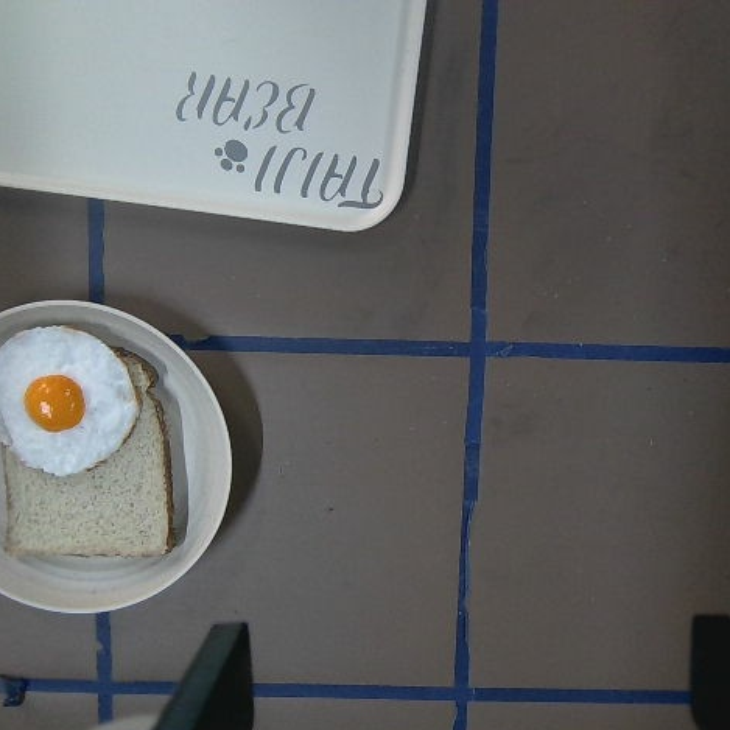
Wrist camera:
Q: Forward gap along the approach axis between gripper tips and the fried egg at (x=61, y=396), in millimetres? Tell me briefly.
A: Around 280 mm forward.
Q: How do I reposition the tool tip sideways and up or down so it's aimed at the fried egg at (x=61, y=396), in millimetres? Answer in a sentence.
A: The move is 225 mm to the left and 13 mm up.
